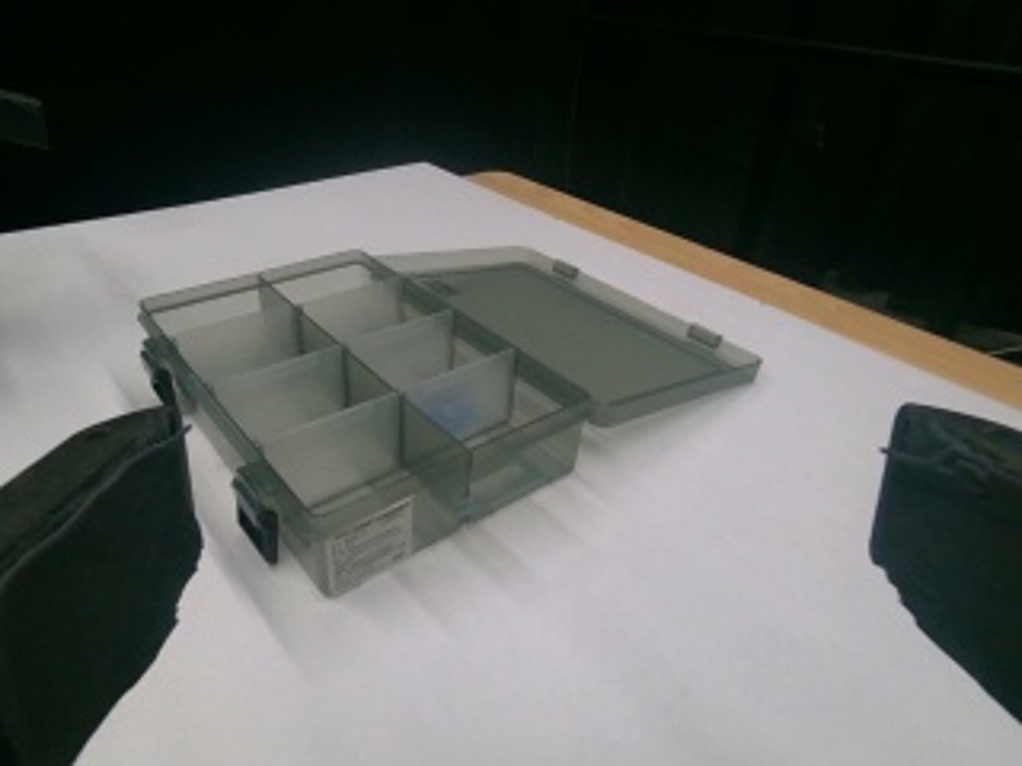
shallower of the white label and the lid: the white label
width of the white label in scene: 3.3 centimeters
